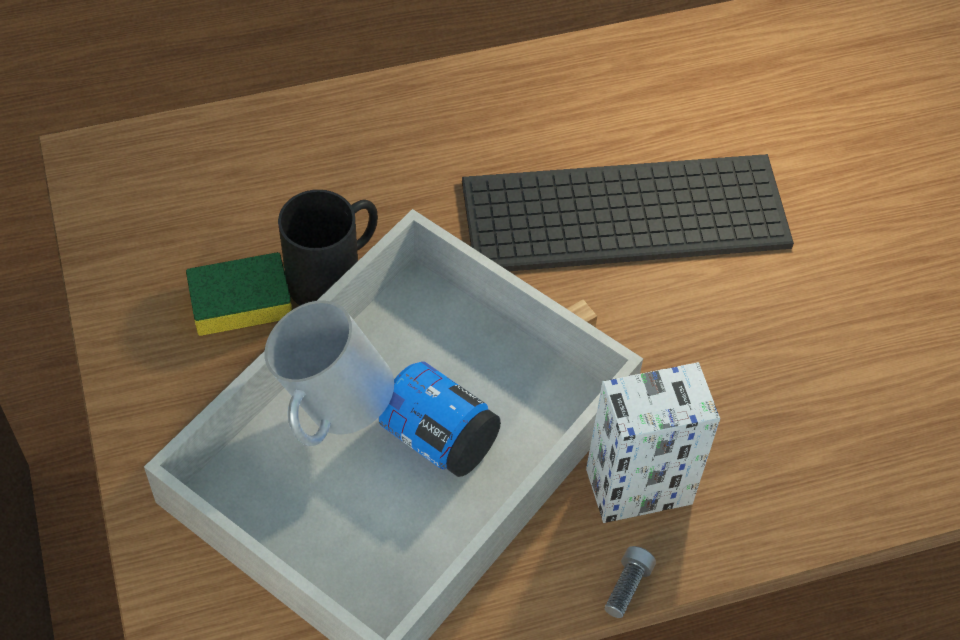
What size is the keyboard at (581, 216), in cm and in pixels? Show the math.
True span ≈ 35.7 cm
Edges: (468, 225), (781, 202)
Apparent span = √((781 - 468)² + (225 - 202)²) = 314 px
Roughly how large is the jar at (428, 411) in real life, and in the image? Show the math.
True span ≈ 11.4 cm
Edges: (394, 388), (487, 452)
Apparent span = √((487 - 394)² + (452 - 388)²) = 113 px
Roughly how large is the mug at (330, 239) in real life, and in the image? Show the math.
True span ≈ 9.7 cm
Edges: (324, 190), (336, 281)
Apparent span = √((336 - 324)² + (281 - 190)²) = 92 px
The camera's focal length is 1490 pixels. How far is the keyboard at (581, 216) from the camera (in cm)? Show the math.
Depth = focal length × true span / apparent span = 1490 × 35.7 / 314 = 169.4 cm
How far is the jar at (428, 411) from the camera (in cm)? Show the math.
Depth = focal length × true span / apparent span = 1490 × 11.4 / 113 = 150.3 cm
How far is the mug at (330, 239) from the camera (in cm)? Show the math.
Depth = focal length × true span / apparent span = 1490 × 9.7 / 92 = 157.1 cm
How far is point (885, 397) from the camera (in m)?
1.570
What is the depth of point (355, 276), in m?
1.545
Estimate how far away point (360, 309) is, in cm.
160.2
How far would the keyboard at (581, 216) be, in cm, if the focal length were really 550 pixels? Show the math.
Depth = focal length × true span / apparent span = 550 × 35.7 / 314 = 62.5 cm
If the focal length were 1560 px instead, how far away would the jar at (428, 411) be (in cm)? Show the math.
Depth = focal length × true span / apparent span = 1560 × 11.4 / 113 = 157.4 cm
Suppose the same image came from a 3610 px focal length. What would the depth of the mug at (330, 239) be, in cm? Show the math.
Depth = focal length × true span / apparent span = 3610 × 9.7 / 92 = 380.6 cm
